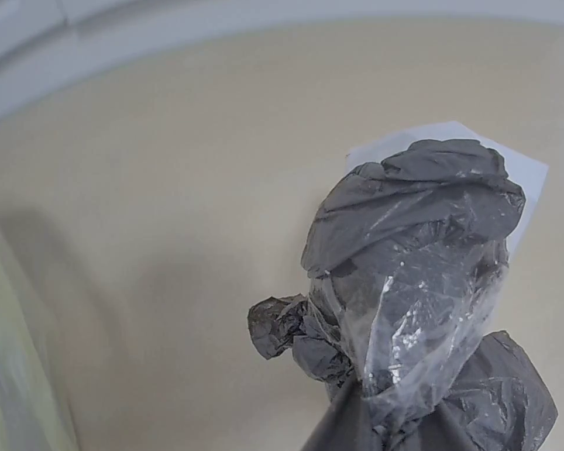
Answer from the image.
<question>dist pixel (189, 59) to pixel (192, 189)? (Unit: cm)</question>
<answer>21 centimetres</answer>
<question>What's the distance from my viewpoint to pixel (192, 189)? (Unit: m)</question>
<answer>0.26 metres</answer>
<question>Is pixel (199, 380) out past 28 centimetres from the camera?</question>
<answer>No</answer>
